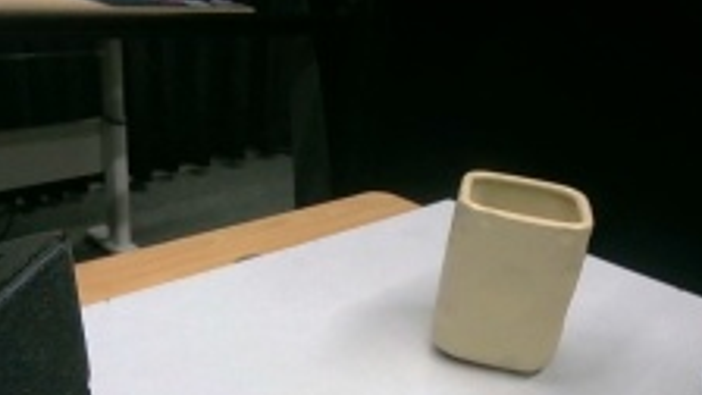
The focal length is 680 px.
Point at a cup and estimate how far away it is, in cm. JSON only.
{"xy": [509, 271], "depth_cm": 40.8}
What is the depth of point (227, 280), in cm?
52.6
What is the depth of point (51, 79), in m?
2.122
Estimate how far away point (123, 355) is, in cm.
41.9
